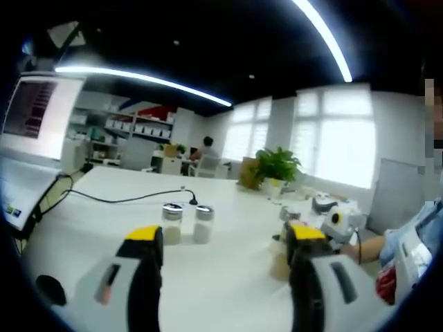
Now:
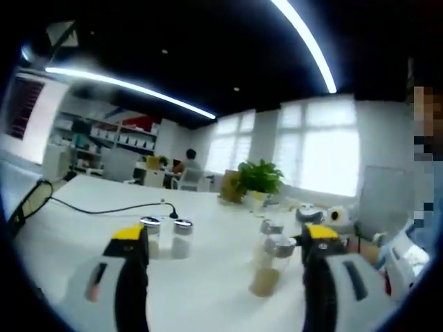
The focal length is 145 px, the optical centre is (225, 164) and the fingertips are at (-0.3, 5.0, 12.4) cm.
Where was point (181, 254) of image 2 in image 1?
[202, 239]
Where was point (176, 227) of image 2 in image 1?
[198, 213]
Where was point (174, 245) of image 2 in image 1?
[195, 230]
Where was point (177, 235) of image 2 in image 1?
[199, 221]
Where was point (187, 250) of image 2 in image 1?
[208, 235]
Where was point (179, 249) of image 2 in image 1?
[200, 234]
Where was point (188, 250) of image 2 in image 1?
[209, 235]
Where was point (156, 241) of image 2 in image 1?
[178, 227]
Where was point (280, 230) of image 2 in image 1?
[298, 217]
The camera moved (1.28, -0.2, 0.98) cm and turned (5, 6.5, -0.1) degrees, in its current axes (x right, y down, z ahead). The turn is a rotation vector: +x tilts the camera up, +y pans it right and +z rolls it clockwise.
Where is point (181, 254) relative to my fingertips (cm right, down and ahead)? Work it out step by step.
In image 1: (202, 239)
Lens distortion: too large to triangulate
Depth ≈ 27.9 cm
Right of the camera ≈ -10.3 cm
Down from the camera ≈ 21.1 cm
From the fingertips = (right, down, depth) − fingertips = (-10.3, 21.1, 27.9) − (-0.3, 5.0, 12.4) = (-10.0, 16.1, 15.5) cm
Between the fingers? no
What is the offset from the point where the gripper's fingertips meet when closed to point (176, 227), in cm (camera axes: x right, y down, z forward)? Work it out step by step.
In image 1: (198, 213)
Lens distortion: too large to triangulate
Depth ≈ 28.4 cm
Right of the camera ≈ -10.9 cm
Down from the camera ≈ 14.0 cm
From the fingertips = (right, down, depth) − fingertips = (-10.9, 14.0, 28.4) − (-0.3, 5.0, 12.4) = (-10.6, 9.0, 16.0) cm
Between the fingers? no
